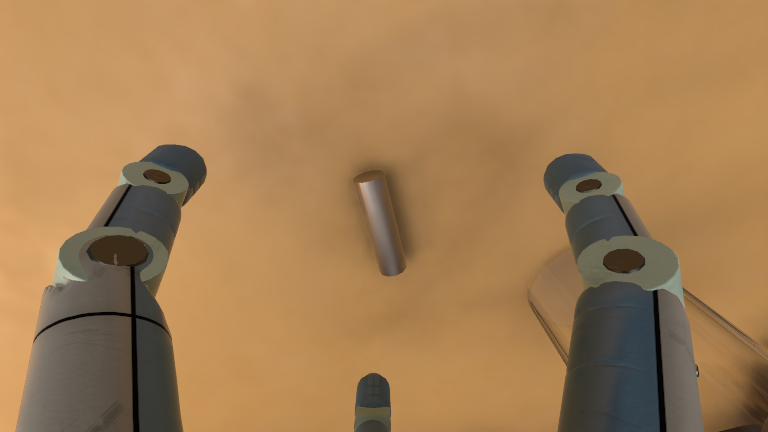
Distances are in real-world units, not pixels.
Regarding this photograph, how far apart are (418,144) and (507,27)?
61 mm

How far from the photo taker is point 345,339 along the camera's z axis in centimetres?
21.1

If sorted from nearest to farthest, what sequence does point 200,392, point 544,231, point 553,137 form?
1. point 553,137
2. point 544,231
3. point 200,392

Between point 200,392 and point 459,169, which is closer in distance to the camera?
point 459,169

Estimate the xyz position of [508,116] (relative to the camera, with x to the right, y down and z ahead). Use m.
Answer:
(0.059, -0.047, 0.147)

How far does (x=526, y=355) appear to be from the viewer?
22.0cm

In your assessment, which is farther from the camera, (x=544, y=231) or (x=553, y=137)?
(x=544, y=231)

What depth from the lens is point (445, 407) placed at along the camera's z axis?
9.69 inches

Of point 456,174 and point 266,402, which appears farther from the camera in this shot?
point 266,402

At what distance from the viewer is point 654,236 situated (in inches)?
6.98

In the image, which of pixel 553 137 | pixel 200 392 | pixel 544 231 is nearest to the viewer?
pixel 553 137

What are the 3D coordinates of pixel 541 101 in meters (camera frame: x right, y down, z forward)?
(0.074, -0.054, 0.144)

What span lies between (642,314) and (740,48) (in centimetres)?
16.3

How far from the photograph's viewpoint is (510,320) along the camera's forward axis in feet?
0.67

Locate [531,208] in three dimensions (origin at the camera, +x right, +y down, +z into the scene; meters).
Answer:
(0.081, -0.004, 0.168)

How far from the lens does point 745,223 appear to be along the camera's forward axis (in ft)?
0.57

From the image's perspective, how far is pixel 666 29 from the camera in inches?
5.17

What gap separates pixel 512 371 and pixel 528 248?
10.8 centimetres

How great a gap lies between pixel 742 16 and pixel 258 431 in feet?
1.28

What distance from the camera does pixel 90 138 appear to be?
0.488 feet

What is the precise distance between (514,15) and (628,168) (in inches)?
3.86

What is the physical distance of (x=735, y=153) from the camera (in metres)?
0.16

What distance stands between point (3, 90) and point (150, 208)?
139mm
